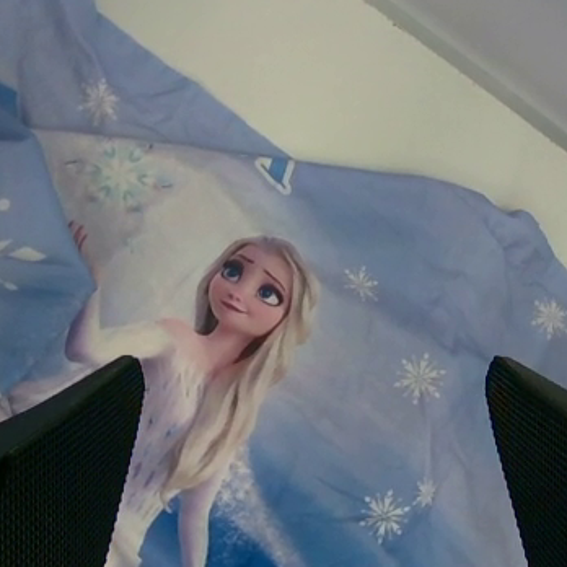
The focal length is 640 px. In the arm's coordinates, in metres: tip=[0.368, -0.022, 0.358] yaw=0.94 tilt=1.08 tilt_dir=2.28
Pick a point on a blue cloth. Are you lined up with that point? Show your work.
Blue cloth: pixel (375, 562)
Where the gripper would land if lowered vertically: (128, 387)
Gap right in the picture ≈ 0.195 m
Gap up in the picture ≈ -0.136 m
Picture right, in the arm's axes = (cos(yaw), sin(yaw)) = (cos(0.94), sin(0.94)) = (0.590, 0.808)
Picture up, in the arm's axes = (-sin(yaw), cos(yaw)) = (-0.808, 0.590)
Move = gap right × picture right + gap up × picture up = 0.195 × (0.590, 0.808) + (-0.136) × (-0.808, 0.590) = (0.225, 0.077) m
Target = tip + move = (0.368, -0.022) + (0.225, 0.077) = (0.593, 0.055) m
Distance to move = √(0.225² + 0.077²) = 0.238 m
Lined up (within 0.02 m)? 0.238 ≥ 0.02, so no
